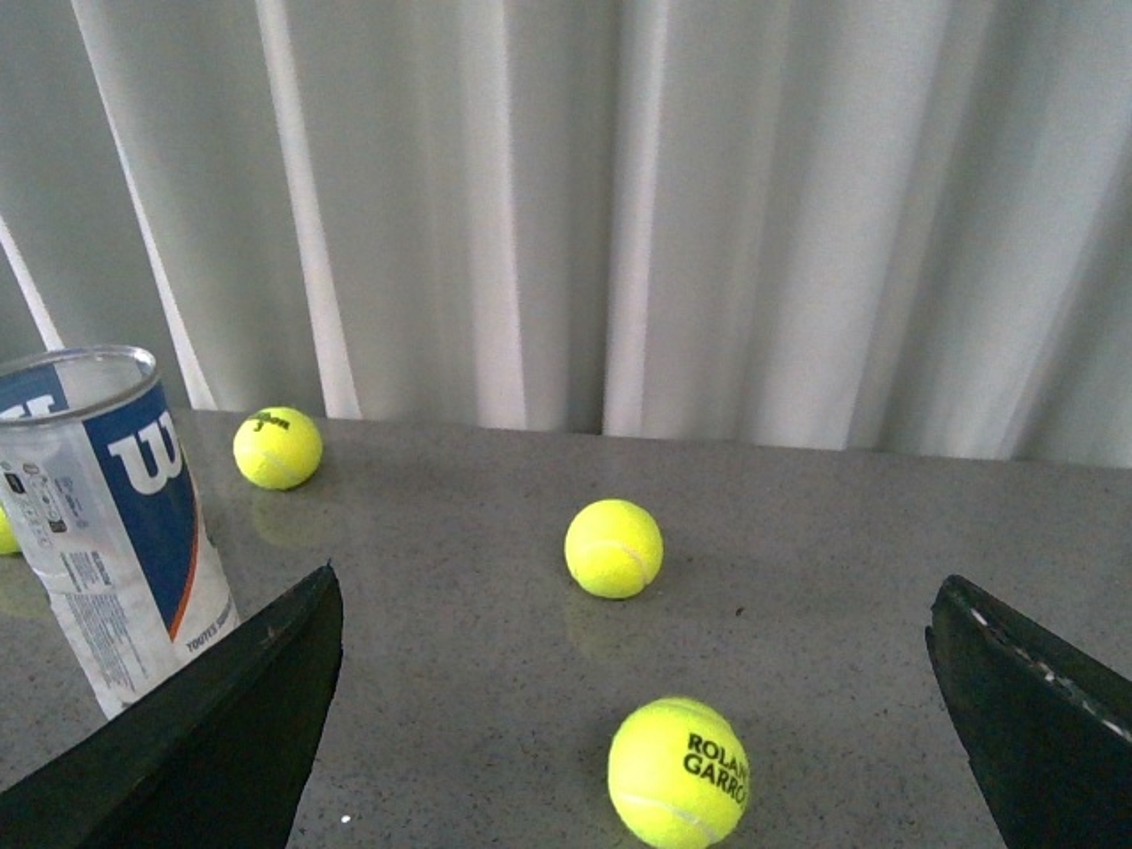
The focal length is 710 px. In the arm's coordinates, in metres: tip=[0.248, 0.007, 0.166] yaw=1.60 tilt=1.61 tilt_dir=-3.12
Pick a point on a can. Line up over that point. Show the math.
Can: pixel (99, 499)
Going straight down, the gripper lands: below the picture
Gap right in the picture: about -0.203 m
Gap up in the picture: about 0.163 m
Picture right, in the arm's axes = (cos(yaw), sin(yaw)) = (cos(1.60), sin(1.60)) = (-0.029, 1.000)
Picture up, in the arm's axes = (-sin(yaw), cos(yaw)) = (-1.000, -0.029)
Move = gap right * picture right + gap up * picture up = -0.203 * (-0.029, 1.000) + 0.163 * (-1.000, -0.029) = (-0.157, -0.208) m
Goal = tip + move = (0.248, 0.007) + (-0.157, -0.208) = (0.091, -0.201) m
Length of the move = sqrt((-0.157)^2 + (-0.208)^2) = 0.261 m
Lined up to begin with (within 0.02 m)? 0.261 >= 0.02, so no
